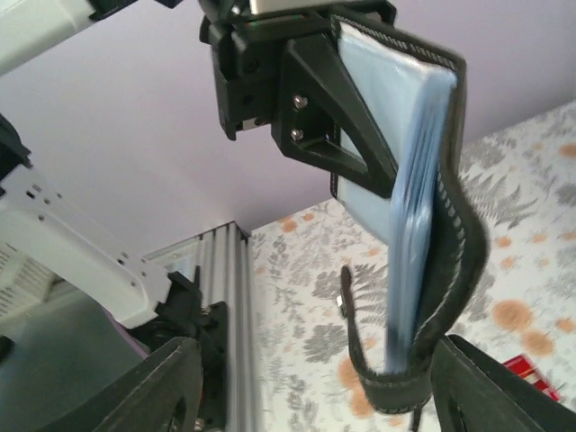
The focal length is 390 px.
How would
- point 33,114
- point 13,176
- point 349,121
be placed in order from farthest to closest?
point 33,114 → point 13,176 → point 349,121

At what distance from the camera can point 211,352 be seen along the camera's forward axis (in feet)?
1.721

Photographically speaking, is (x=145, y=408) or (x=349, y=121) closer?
(x=145, y=408)

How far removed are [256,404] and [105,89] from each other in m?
0.520

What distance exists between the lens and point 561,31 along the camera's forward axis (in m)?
0.628

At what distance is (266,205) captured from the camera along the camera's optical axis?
0.785m

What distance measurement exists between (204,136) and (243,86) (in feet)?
1.690

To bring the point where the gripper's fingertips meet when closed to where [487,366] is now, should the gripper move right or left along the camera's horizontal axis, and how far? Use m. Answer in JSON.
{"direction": "right", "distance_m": 0.029}

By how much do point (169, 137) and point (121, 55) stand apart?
143mm

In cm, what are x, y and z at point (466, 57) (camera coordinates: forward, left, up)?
(64.2, -30.6, 27.2)

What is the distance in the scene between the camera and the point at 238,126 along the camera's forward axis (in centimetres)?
21.2

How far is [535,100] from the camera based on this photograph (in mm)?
698

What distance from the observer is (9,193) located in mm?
350

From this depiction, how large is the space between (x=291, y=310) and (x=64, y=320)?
48.4cm

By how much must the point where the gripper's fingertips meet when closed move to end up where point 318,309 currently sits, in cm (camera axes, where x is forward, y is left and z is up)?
(45.6, -3.6, -9.9)

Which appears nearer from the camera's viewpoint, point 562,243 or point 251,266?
point 562,243

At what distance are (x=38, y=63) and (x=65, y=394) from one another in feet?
1.662

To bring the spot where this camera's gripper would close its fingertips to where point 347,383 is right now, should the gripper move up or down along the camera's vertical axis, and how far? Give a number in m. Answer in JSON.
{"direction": "down", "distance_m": 0.163}

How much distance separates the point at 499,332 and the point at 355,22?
1.291 ft

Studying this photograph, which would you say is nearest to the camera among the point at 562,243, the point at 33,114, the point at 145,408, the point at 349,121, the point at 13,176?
the point at 145,408

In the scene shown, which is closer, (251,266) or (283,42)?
(283,42)

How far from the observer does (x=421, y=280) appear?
0.107m

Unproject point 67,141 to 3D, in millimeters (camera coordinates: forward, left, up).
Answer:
(670, 368, 125)

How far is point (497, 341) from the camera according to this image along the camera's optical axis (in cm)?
41.3

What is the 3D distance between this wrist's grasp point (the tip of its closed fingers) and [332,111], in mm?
110

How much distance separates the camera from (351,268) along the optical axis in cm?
58.1

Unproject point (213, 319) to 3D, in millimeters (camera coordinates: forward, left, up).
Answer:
(594, 112, -157)
